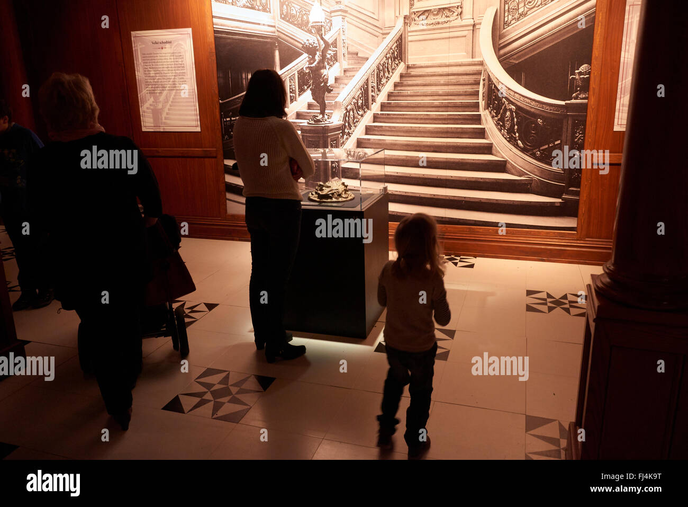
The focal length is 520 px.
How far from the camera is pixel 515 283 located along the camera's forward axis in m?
4.32

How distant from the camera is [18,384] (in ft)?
9.68

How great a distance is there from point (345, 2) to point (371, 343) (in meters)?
3.52

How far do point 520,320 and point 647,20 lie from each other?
7.94ft

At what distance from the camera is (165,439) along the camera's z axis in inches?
95.2

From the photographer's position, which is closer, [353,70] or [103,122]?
[353,70]

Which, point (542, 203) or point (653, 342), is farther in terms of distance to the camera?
point (542, 203)

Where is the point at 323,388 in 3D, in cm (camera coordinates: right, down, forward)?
(-11, 73, 282)

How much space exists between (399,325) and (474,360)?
3.95 ft

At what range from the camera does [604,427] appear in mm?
1764

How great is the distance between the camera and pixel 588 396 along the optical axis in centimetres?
176

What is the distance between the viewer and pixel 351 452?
2295 millimetres

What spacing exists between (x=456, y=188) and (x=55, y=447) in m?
3.97

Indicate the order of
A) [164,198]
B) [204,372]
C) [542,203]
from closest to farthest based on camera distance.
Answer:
1. [204,372]
2. [542,203]
3. [164,198]

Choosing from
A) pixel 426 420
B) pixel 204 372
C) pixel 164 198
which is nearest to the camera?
pixel 426 420

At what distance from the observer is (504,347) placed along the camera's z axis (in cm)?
323

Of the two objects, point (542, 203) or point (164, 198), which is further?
point (164, 198)

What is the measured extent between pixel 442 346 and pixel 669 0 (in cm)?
225

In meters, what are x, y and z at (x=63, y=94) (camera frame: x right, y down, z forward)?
(-1.10, -0.62, 2.05)

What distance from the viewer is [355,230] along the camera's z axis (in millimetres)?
3186

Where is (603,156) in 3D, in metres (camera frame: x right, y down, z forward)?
(2.26, -0.85, 4.57)

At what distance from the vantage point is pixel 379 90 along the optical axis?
5.27m

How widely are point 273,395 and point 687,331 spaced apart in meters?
1.92
